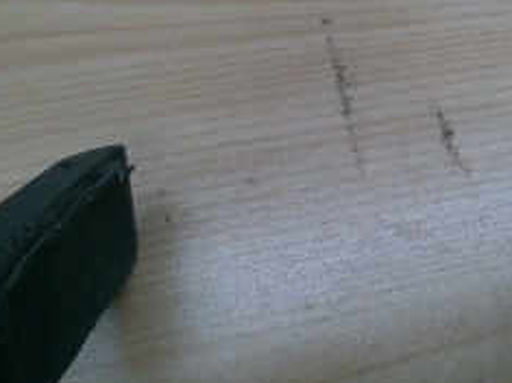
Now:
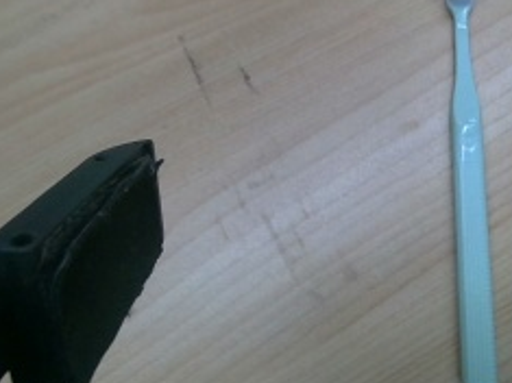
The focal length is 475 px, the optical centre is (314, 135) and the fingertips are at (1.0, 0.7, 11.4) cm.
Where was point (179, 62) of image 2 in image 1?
[313, 61]
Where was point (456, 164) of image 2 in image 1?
out of view
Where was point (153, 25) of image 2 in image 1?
out of view
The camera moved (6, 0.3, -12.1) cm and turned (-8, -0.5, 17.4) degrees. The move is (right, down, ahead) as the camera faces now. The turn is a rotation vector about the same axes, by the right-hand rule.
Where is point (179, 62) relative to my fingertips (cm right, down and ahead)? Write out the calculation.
In image 1: (313, 61)
Lens distortion: small
Corrected for the turn = (313, 61) rotated by (8, 0.5, -17.4) degrees = (284, -5)
Disparity in x = 284 - 179 = 105 px
Pixels from centre = 284 - 314 = -30 px
Depth = (focal length * move right - pixels from centre * move ahead) / disparity = (475 * 6 - (-30) * (-12.1)) / 105 = (2850 - 363) / 105 = 2487 / 105 = 23.7 cm
Right of the camera = (x - centre x) * depth / focal length = (179 - 314) * 23.7 / 475 = -6.7 cm
Down from the camera = (y - centre y) * depth / focal length = (62 - 135) * 23.7 / 475 = -3.6 cm
Offset = (right, down, depth) - fingertips = (-6.7, -3.6, 23.7) - (1.0, 0.7, 11.4) = (-7.7, -4.3, 12.3) cm
Is that point where the fingertips would close? no
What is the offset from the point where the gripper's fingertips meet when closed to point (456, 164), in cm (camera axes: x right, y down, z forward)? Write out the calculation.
In image 1: out of view, so can't triangulate
Depth by eye ~ 19.9 cm
Right of the camera = (x - centre x) * depth / focal length = (456 - 314) * 19.9 / 475 = 5.9 cm
Down from the camera = (y - centre y) * depth / focal length = (164 - 135) * 19.9 / 475 = 1.2 cm
Offset = (right, down, depth) - fingertips = (5.9, 1.2, 19.9) - (1.0, 0.7, 11.4) = (4.9, 0.5, 8.5) cm
Is that point where the fingertips would close? no
